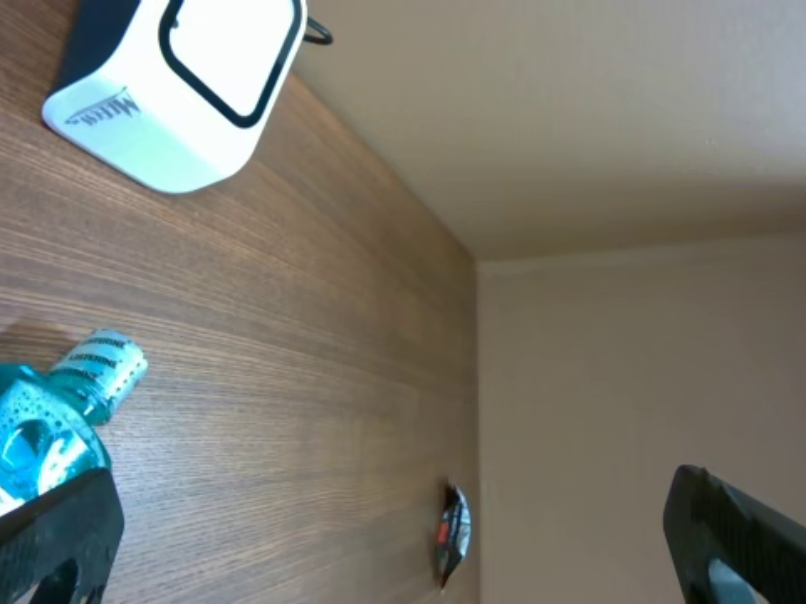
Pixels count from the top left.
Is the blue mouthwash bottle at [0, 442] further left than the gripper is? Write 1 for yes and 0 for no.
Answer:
1
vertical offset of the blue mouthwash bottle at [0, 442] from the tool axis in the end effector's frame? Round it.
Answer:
You'd move 6 cm down.
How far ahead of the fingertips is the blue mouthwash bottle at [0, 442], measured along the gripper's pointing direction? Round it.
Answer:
The blue mouthwash bottle at [0, 442]: 8 cm.
